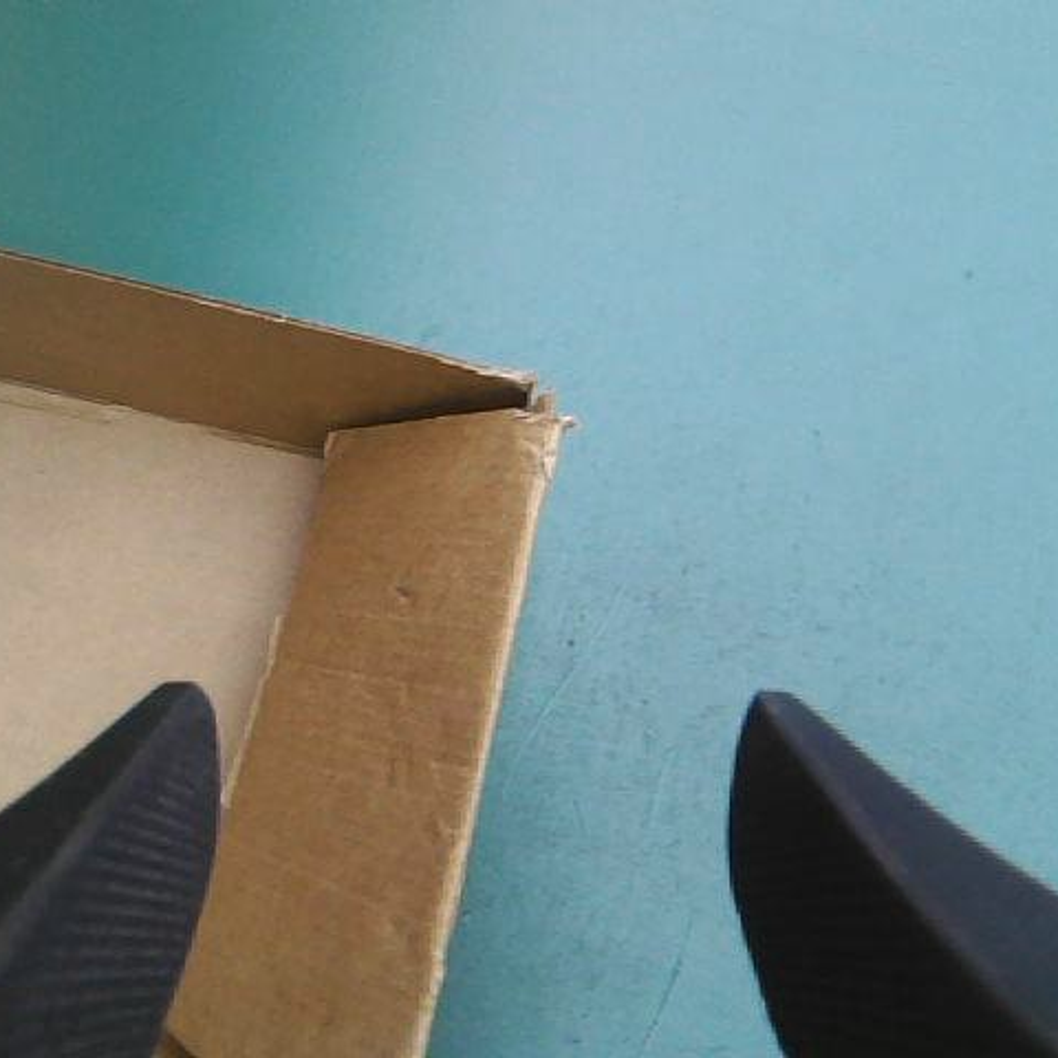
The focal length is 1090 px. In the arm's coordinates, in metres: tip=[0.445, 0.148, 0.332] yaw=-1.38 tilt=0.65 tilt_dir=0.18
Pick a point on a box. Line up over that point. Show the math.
Box: at (67, 490)
Going straight down, the gripper lands at: (452, 787)
Offset right in the picture ≈ -0.130 m
Offset up in the picture ≈ 0.092 m
Picture right, in the arm's axes = (cos(yaw), sin(yaw)) = (cos(-1.38), sin(-1.38)) = (0.190, -0.982)
Picture up, in the arm's axes = (-sin(yaw), cos(yaw)) = (0.982, 0.190)
Move = offset right × picture right + offset up × picture up = -0.130 × (0.190, -0.982) + 0.092 × (0.982, 0.190) = (0.066, 0.145) m
New position = tip + move = (0.445, 0.148) + (0.066, 0.145) = (0.511, 0.293) m
Distance to move = √(0.066² + 0.145²) = 0.159 m
Already lined up (within 0.02 m)? 0.159 ≥ 0.02, so no
